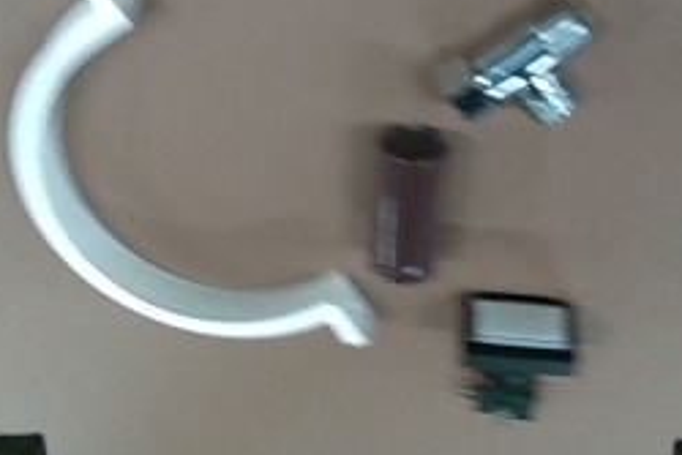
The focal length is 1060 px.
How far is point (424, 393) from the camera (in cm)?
50.2
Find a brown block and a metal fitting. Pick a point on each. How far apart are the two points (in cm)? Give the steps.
Brown block: pixel (405, 202), depth ≈ 42.4 cm
Metal fitting: pixel (519, 61), depth ≈ 40.1 cm
Offset across the image ≈ 7.1 cm
Depth offset = 42.4 − 40.1 = 2.3 cm
Distance = √(offset across the image² + depth offset²) = √(7.1² + 2.3²) = 7.5 cm
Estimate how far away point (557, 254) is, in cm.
46.2
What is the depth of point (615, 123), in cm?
43.1
